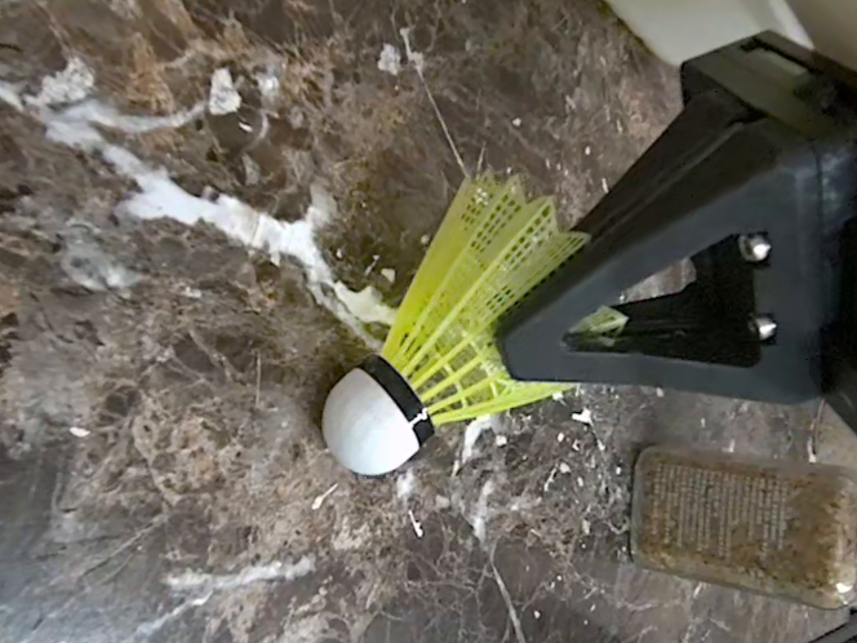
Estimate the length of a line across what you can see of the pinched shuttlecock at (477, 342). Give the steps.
Actual size ≈ 7.2 cm
Edges: (400, 465), (556, 220)
Size in pixels = √((556 − 400)² + (465 − 220)²) = 290 px
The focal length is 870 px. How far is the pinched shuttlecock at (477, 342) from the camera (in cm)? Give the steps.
Depth = focal length × actual size ÷ size in pixels = 870 × 7.2 ÷ 290 = 21.6 cm
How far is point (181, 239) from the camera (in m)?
0.199
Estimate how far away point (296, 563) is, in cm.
23.0
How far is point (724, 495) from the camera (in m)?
0.354
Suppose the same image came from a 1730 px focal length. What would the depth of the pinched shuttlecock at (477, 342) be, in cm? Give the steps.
Depth = focal length × actual size ÷ size in pixels = 1730 × 7.2 ÷ 290 = 43.0 cm
